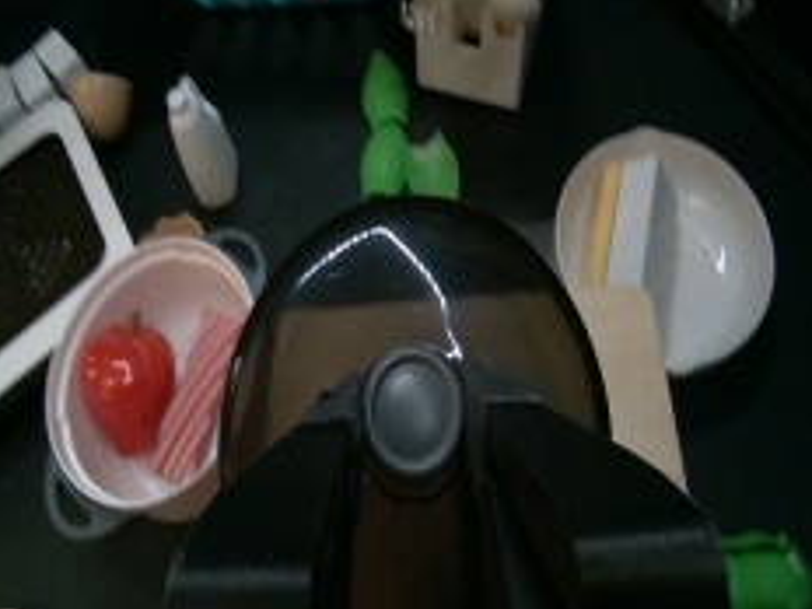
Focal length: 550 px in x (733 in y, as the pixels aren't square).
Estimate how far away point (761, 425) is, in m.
0.29
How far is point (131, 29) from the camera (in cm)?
46.9
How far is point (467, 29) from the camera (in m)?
0.36
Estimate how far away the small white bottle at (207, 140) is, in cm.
35.9
